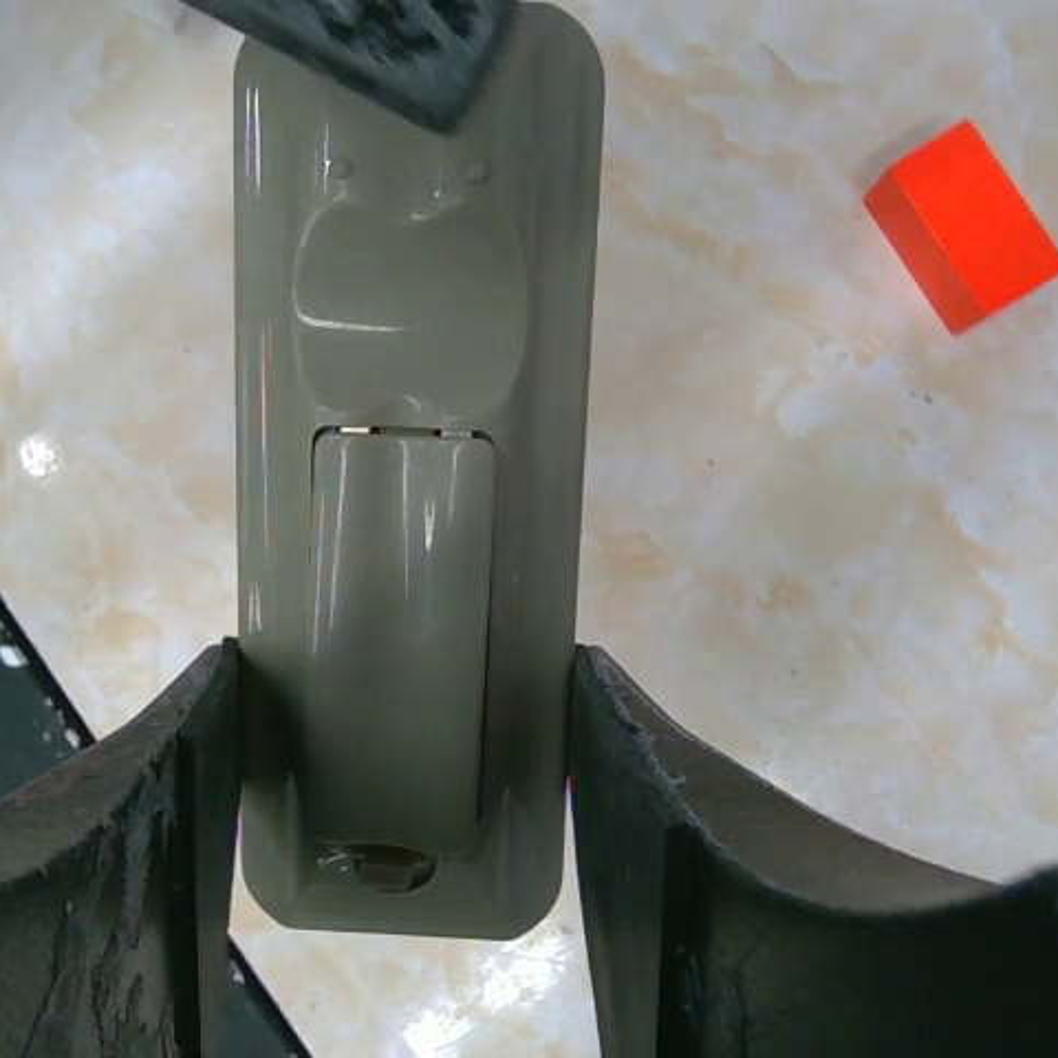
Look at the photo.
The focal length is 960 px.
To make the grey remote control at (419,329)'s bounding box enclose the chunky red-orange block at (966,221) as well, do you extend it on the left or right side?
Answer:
right
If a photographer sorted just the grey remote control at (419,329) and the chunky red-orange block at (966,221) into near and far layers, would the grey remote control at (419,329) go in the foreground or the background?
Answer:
the foreground
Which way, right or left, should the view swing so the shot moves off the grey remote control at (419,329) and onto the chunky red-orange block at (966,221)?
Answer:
right
